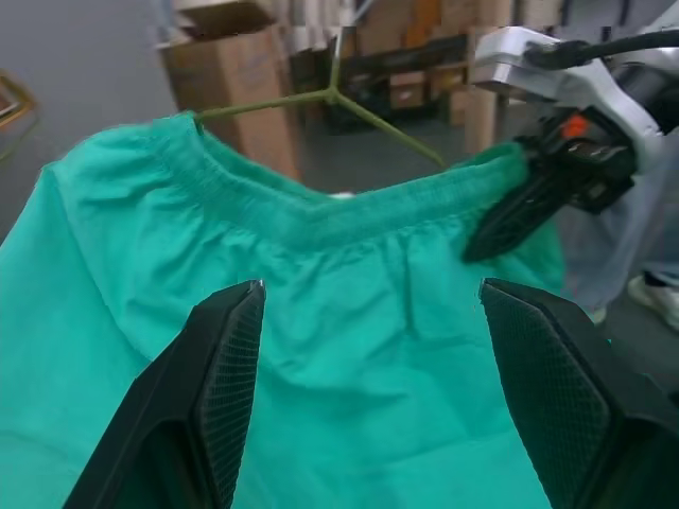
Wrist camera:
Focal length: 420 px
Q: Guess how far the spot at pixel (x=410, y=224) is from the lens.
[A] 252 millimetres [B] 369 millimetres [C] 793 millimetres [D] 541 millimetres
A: A
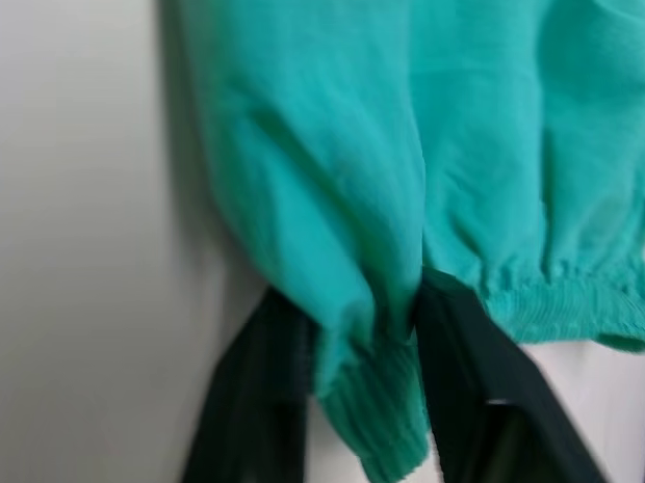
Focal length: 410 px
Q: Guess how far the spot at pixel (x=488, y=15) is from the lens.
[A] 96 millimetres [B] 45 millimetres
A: A
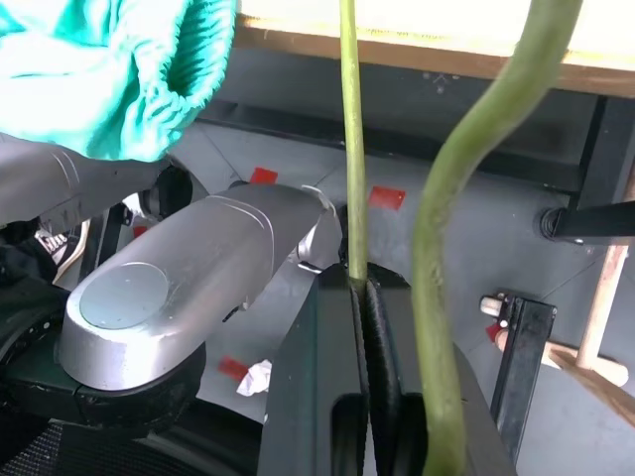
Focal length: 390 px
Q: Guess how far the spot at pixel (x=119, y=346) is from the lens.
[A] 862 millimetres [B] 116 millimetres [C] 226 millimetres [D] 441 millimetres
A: C
